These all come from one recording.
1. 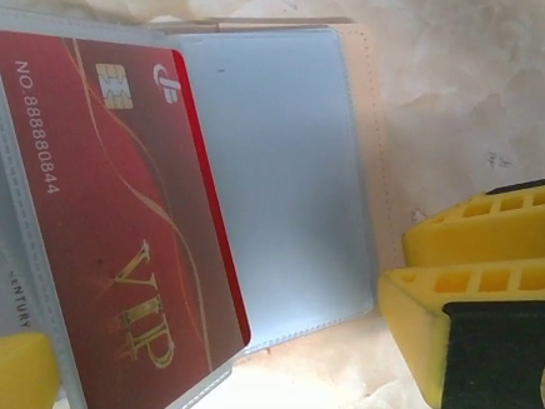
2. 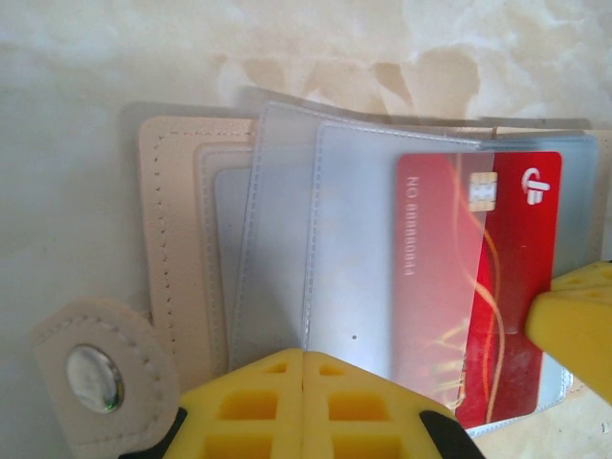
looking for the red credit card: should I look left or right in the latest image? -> Right
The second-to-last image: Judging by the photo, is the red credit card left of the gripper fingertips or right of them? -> Left
